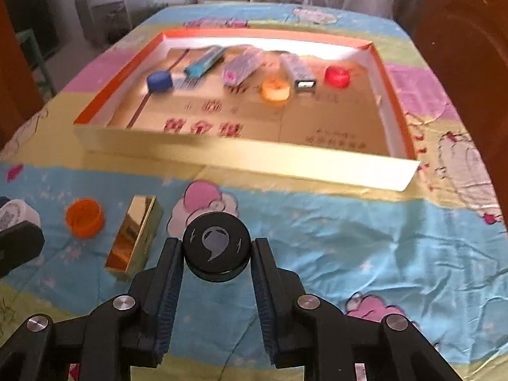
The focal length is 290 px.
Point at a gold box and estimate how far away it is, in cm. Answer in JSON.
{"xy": [134, 234], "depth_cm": 18.4}
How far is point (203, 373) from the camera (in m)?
0.13
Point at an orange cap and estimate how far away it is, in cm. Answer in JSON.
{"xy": [85, 217], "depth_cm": 20.6}
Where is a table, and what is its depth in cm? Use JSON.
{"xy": [342, 239], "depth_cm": 18.2}
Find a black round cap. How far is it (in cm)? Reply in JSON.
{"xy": [216, 247], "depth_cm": 11.7}
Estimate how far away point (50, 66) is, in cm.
211.1
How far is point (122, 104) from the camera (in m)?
0.31
